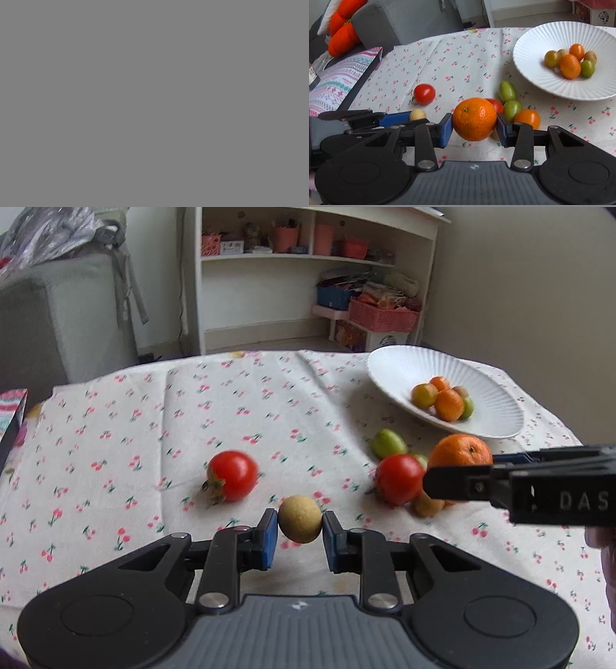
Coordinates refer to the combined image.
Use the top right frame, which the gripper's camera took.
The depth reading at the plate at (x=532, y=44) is 27.9 centimeters.
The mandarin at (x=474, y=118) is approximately 3.6 centimeters in width.
